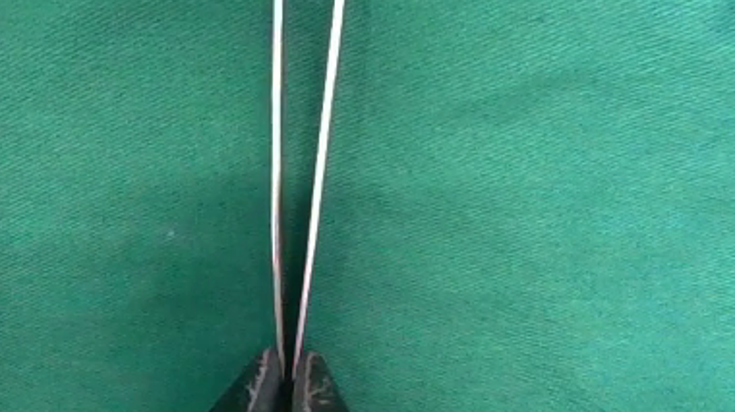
- end effector tip to the green cloth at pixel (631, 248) distance: 6.9 cm
